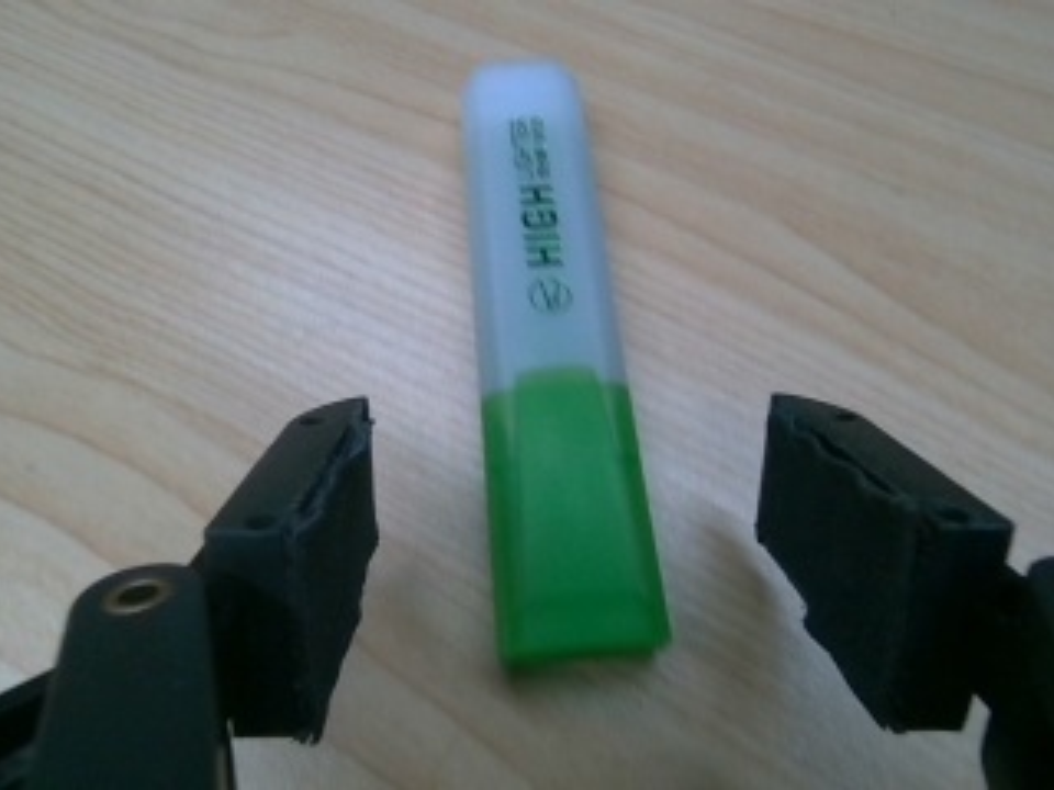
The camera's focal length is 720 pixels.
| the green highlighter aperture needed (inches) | 1 |
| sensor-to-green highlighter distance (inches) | 4 |
